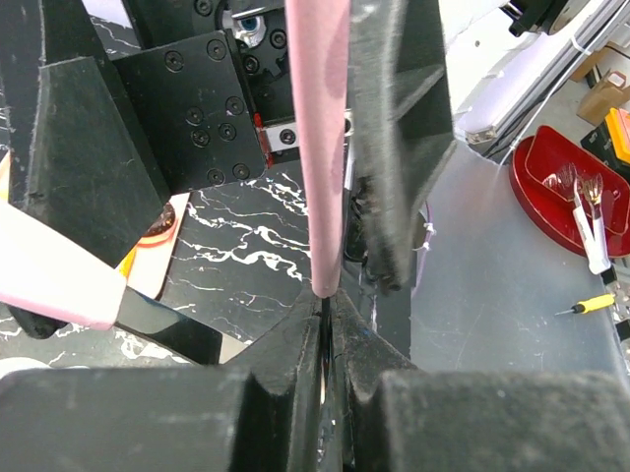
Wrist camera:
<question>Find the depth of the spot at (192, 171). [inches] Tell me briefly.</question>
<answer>The spot at (192, 171) sits about 6.2 inches away.</answer>
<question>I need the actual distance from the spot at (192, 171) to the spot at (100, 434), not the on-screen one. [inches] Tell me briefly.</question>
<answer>About 5.3 inches, straight-line.</answer>
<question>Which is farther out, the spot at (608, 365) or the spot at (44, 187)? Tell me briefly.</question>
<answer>The spot at (608, 365) sits farther back.</answer>
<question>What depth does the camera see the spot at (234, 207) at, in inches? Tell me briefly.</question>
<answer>Depth: 23.8 inches.</answer>
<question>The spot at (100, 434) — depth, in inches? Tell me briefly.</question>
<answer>That's 1.2 inches.</answer>
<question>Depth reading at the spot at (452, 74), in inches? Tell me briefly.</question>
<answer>Close to 18.0 inches.</answer>
